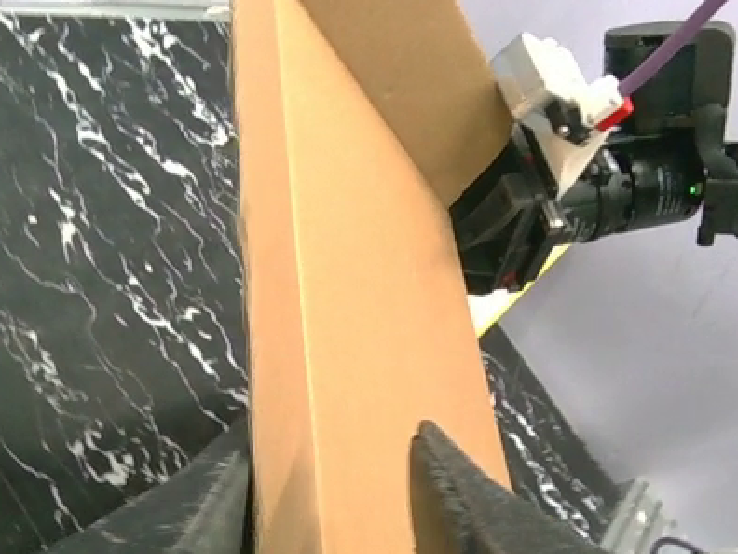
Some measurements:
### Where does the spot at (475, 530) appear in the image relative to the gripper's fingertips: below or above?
The spot at (475, 530) appears below the gripper's fingertips in the image.

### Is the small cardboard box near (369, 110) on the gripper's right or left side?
Should be right.

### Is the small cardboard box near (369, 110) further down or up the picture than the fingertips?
The small cardboard box near (369, 110) is further up in the picture.

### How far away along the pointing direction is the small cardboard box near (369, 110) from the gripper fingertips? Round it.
Roughly 23 centimetres.

